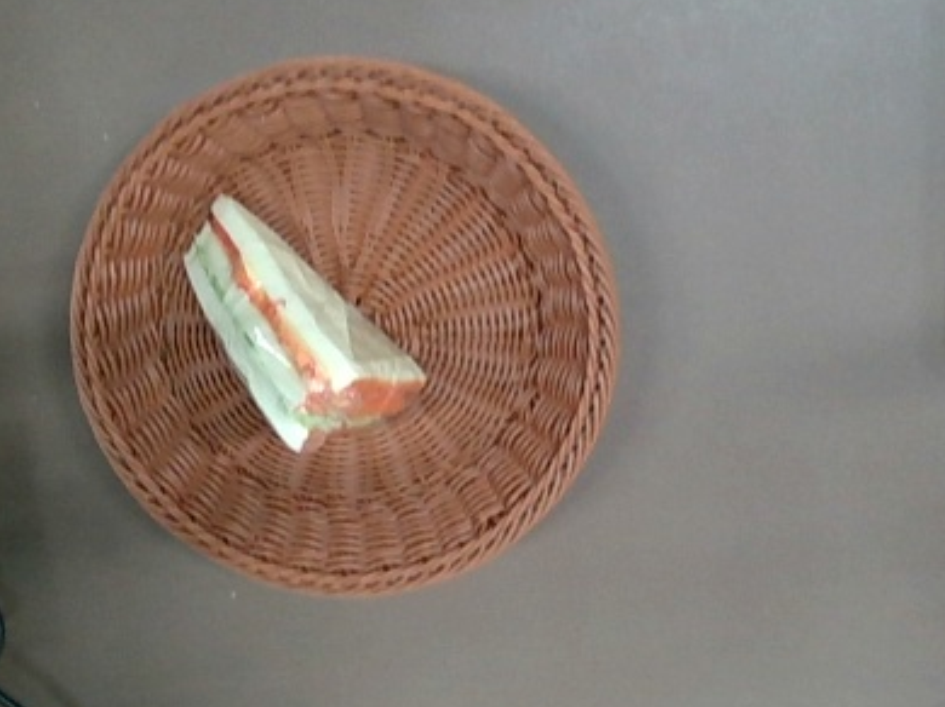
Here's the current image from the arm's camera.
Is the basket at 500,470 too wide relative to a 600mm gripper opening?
No
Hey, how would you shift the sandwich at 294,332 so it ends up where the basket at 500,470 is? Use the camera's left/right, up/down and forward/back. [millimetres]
107mm right; 77mm down; 95mm forward
